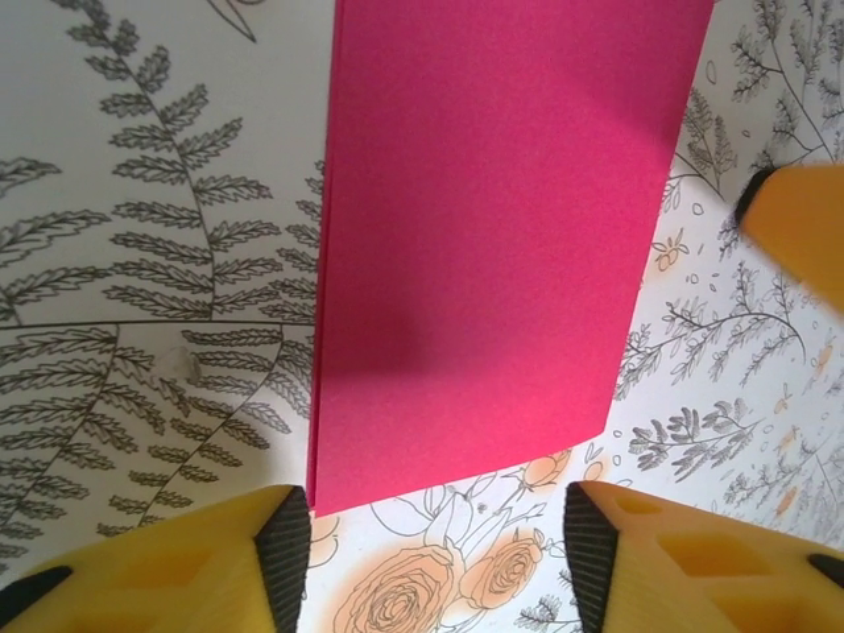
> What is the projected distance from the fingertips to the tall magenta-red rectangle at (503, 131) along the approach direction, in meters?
roughly 0.039 meters
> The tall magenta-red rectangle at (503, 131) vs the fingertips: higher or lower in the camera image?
higher
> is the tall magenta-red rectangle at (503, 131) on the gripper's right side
yes
